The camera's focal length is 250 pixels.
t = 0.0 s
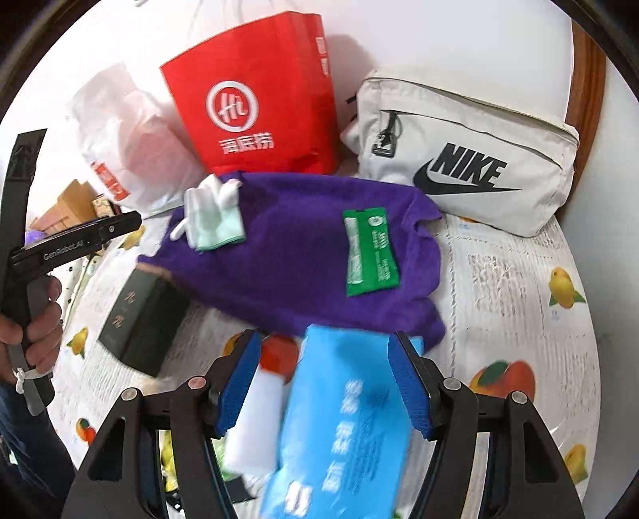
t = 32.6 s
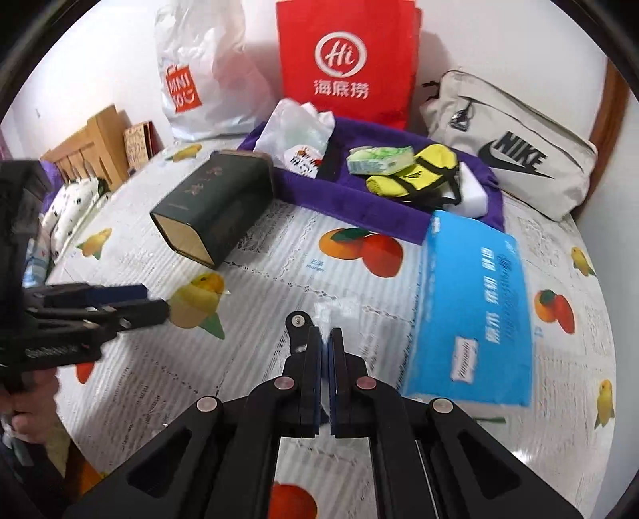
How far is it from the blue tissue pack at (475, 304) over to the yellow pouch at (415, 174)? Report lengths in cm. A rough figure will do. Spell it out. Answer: Eighteen centimetres
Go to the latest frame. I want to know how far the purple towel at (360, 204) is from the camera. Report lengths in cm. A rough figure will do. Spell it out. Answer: Twenty-four centimetres
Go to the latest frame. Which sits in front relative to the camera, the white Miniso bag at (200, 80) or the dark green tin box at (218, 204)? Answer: The dark green tin box
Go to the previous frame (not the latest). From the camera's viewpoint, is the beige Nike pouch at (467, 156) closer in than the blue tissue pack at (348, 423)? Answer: No
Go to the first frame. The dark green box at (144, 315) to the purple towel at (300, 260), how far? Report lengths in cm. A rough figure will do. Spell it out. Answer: Nineteen centimetres
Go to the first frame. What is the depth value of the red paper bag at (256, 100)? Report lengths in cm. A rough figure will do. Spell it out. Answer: Twenty-six centimetres
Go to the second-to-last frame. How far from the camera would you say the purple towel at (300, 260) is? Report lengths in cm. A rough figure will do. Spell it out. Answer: Twenty-nine centimetres
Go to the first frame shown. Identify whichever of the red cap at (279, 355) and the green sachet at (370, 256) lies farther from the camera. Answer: The green sachet
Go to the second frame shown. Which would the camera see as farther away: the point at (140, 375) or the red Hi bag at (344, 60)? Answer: The red Hi bag at (344, 60)
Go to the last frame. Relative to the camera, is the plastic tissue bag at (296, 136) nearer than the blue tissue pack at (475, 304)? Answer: No
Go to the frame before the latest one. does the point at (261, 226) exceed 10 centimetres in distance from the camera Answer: Yes
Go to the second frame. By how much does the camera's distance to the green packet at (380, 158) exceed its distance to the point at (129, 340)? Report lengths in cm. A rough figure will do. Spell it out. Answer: Eight centimetres
